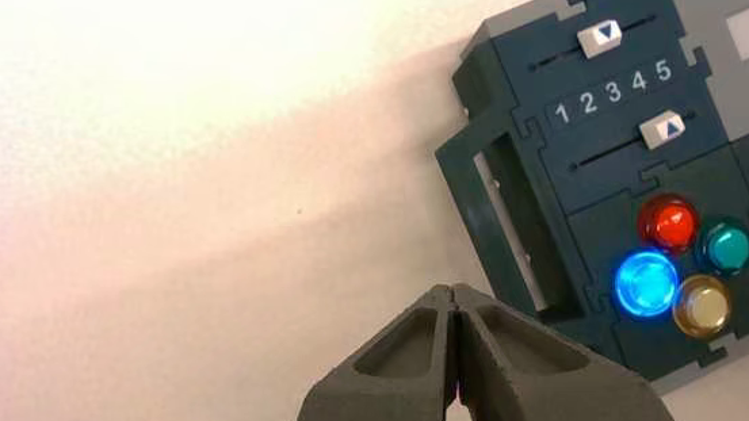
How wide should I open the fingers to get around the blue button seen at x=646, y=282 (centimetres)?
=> Something like 3.4 centimetres.
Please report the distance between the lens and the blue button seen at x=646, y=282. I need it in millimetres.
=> Depth: 300 millimetres.
